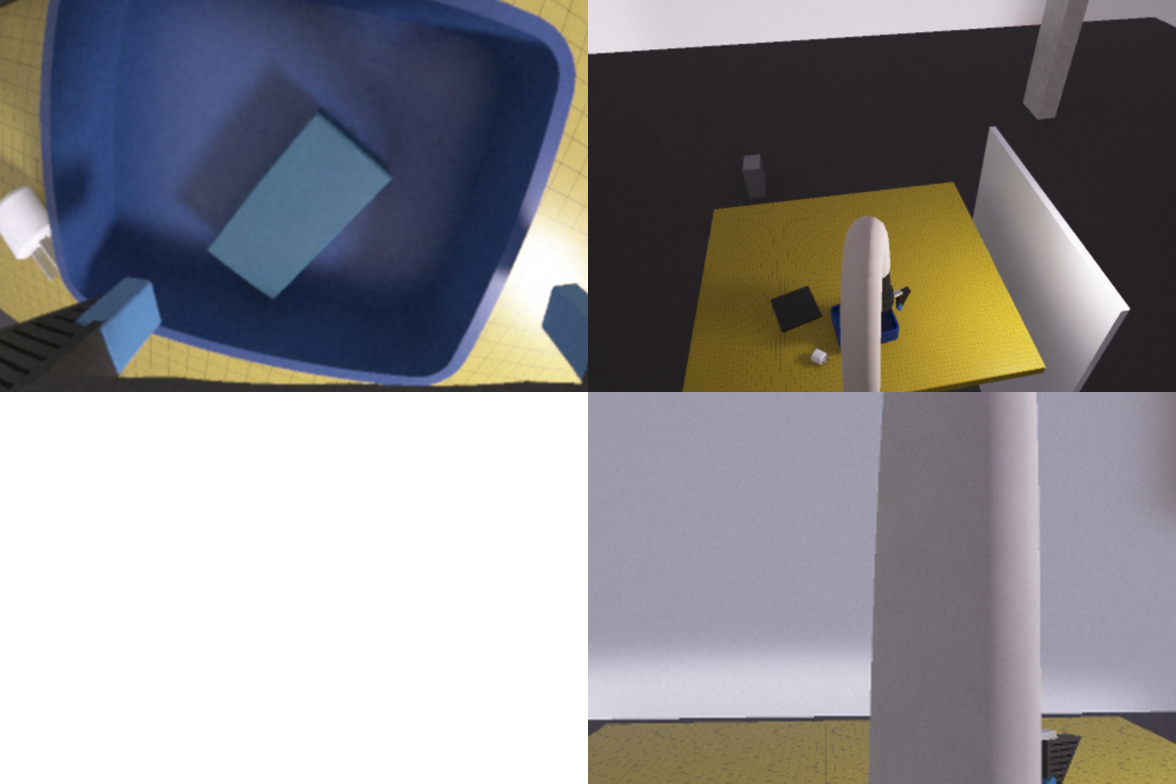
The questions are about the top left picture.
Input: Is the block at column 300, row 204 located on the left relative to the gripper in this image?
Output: Yep.
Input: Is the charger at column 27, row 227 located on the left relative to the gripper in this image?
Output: Yep.
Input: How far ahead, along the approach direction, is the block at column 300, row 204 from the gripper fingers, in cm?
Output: Approximately 2.9 centimetres.
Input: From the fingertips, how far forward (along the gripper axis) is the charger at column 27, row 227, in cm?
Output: Approximately 3.0 centimetres.
